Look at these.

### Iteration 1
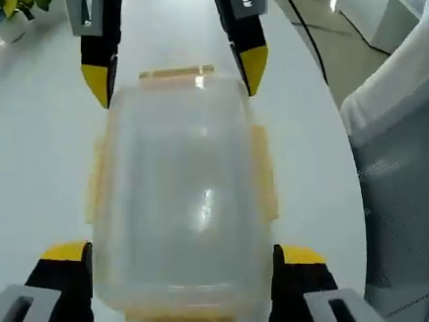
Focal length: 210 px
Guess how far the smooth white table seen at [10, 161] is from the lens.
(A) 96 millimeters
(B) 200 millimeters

B

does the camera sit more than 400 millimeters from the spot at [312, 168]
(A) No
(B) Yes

A

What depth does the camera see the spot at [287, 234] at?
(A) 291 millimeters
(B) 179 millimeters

B


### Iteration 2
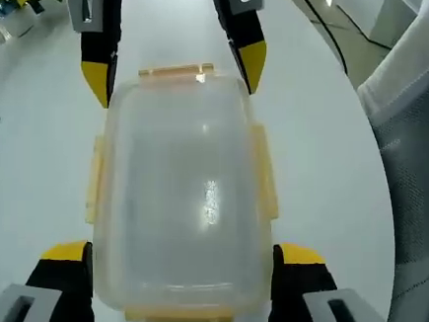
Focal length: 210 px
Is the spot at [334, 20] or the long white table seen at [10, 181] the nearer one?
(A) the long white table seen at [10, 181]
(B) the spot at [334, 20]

A

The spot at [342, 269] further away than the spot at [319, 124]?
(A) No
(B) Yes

A

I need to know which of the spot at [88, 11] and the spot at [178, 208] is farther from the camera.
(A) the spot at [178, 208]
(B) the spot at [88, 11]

A

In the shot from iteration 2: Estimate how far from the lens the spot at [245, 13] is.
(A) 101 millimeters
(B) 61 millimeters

A

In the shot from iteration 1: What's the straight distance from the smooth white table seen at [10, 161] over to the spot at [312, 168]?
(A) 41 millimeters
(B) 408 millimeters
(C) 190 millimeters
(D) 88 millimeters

B

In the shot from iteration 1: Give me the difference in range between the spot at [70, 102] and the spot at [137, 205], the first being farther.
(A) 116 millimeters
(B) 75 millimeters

B

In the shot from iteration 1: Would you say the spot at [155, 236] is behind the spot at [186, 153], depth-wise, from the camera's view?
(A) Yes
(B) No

B

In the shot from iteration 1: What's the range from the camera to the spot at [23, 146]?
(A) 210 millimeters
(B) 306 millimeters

A

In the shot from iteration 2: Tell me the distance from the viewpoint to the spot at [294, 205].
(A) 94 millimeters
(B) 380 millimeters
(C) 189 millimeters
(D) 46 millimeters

C

